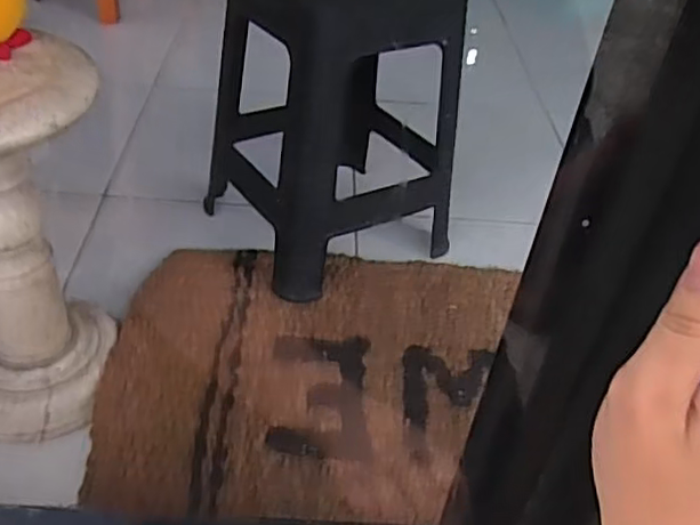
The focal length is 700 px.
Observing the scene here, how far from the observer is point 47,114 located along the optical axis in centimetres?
69.7

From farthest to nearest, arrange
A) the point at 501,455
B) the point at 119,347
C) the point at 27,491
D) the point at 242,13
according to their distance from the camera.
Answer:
the point at 242,13
the point at 119,347
the point at 27,491
the point at 501,455

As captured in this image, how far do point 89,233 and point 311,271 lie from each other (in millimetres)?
460

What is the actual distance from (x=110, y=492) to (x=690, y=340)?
2.617ft

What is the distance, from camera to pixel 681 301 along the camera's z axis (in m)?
0.23

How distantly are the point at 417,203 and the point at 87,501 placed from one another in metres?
0.70

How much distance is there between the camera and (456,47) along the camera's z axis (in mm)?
1110

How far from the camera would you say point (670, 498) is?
23.0cm

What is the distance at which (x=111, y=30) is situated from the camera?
2.13 metres

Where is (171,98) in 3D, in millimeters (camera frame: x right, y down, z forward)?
(-424, -388, 1668)

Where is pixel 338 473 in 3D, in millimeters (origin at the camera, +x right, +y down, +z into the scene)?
(-15, 278, 915)

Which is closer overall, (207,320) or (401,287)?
(207,320)

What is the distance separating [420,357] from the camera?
1085mm

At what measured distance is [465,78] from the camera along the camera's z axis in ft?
3.88

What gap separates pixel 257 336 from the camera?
3.596 ft

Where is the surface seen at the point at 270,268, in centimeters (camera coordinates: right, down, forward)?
(-14.1, 1.1, 123.1)

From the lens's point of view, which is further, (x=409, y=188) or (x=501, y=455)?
(x=409, y=188)

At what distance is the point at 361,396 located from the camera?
1.02 meters

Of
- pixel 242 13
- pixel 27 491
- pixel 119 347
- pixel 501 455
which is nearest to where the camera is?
pixel 501 455

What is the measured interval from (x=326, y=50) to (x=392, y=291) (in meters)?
0.42

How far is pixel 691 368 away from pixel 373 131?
1266mm

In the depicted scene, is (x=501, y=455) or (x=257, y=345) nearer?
(x=501, y=455)

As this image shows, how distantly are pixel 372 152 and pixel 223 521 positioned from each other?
2.819 ft
